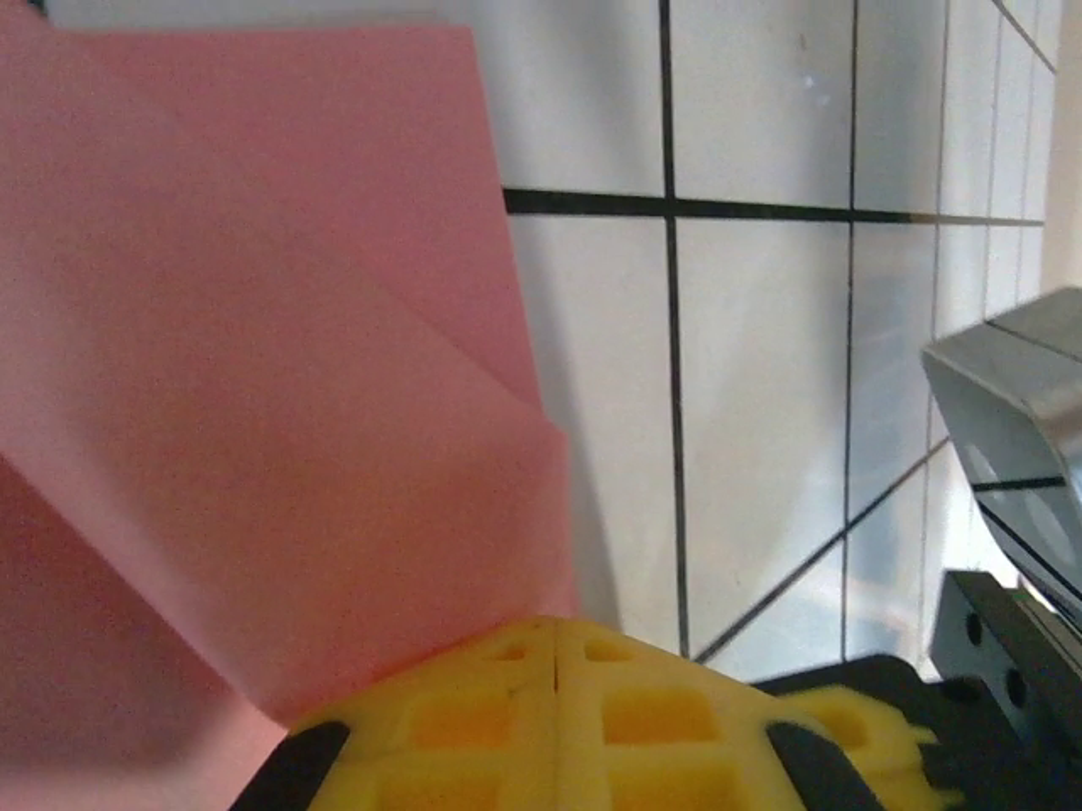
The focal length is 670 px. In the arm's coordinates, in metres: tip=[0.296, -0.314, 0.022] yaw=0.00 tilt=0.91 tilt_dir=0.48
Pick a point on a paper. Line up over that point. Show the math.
Paper: pixel (256, 424)
Spot straight below the gripper: (485, 627)
Offset right in the image ≈ -0.037 m
Offset up in the image ≈ 0.034 m
Image right, in the arm's axes = (cos(yaw), sin(yaw)) = (cos(0.00), sin(0.00)) = (1.000, 0.000)
Image up, in the arm's axes = (-sin(yaw), cos(yaw)) = (0.000, 1.000)
Move = offset right × image right + offset up × image up = -0.037 × (1.000, 0.000) + 0.034 × (0.000, 1.000) = (-0.037, 0.034) m
Goal = tip + move = (0.296, -0.314) + (-0.037, 0.034) = (0.259, -0.280) m
Distance to move = √((-0.037)² + 0.034²) = 0.050 m
Already lined up (within 0.02 m)? 0.050 ≥ 0.02, so no
